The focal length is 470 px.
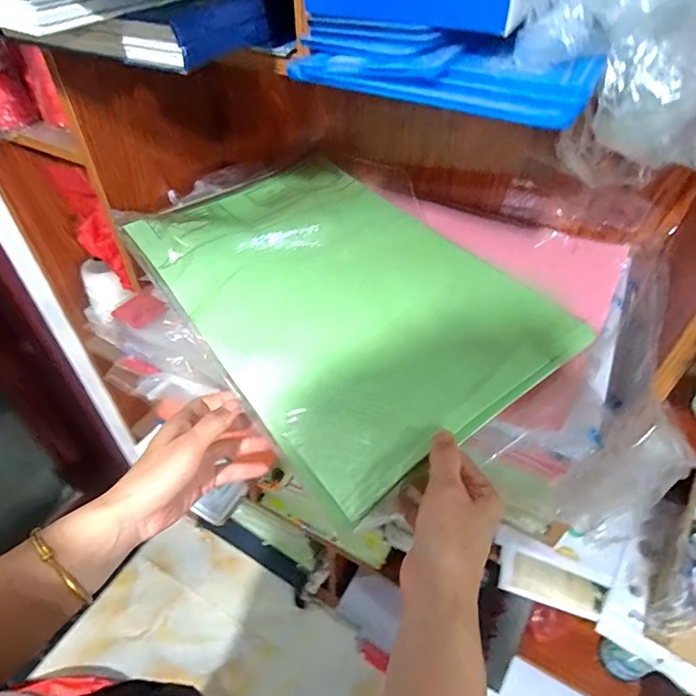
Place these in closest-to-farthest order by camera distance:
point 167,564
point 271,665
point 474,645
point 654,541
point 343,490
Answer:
point 474,645
point 343,490
point 654,541
point 271,665
point 167,564

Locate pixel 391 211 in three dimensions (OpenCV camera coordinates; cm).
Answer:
(5.4, -16.9, 58.2)

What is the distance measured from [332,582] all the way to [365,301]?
3.166ft

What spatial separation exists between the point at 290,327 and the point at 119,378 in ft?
1.260

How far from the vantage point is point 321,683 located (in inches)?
46.56

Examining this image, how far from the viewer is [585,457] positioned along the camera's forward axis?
401 mm

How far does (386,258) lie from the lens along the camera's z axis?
1.699 feet

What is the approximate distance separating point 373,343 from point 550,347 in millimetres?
162

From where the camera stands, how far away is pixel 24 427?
6.229ft

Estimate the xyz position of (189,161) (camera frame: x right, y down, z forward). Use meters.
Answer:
(-0.258, -0.304, 0.763)

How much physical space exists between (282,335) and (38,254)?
697 millimetres

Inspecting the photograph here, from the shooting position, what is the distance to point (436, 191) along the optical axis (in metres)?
0.656

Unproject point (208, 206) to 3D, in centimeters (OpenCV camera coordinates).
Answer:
(-18.1, -18.3, 60.7)

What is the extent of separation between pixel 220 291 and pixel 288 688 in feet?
3.806

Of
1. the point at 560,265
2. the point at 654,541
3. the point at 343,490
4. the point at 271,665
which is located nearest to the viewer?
the point at 343,490

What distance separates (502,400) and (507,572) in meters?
0.401

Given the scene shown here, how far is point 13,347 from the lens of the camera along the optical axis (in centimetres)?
175.1

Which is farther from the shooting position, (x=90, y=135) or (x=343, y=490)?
(x=90, y=135)

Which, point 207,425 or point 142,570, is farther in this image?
point 142,570

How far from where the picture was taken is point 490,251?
591 millimetres

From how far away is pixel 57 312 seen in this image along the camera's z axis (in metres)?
0.996

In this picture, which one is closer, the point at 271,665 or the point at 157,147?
the point at 157,147

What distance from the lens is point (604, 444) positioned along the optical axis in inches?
15.68
